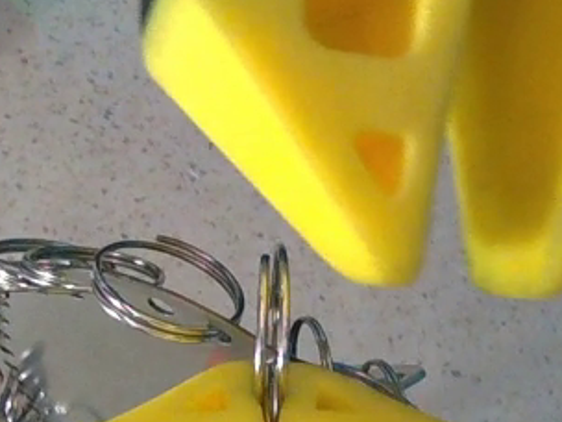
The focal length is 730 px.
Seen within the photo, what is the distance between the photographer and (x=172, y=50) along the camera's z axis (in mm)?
66

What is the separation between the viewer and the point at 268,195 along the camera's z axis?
7.3 centimetres

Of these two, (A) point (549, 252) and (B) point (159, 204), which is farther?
(B) point (159, 204)

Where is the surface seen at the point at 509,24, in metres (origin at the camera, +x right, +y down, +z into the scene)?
(0.027, -0.022, 0.085)

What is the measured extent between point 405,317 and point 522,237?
30.8 centimetres

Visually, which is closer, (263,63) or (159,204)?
(263,63)

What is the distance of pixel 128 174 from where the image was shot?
36.7cm

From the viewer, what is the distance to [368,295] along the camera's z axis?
379 mm

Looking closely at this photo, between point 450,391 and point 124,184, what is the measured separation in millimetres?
193

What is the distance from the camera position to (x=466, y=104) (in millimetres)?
93

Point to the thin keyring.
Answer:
[274, 304]

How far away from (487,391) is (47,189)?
0.793ft

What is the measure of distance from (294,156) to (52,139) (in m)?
0.322

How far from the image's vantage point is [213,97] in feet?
0.222

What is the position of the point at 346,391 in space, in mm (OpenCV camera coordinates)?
(7, 20, 84)

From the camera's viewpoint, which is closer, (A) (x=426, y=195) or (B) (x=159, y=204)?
(A) (x=426, y=195)

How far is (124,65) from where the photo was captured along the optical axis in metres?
0.390

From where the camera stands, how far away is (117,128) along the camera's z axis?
37.5 cm
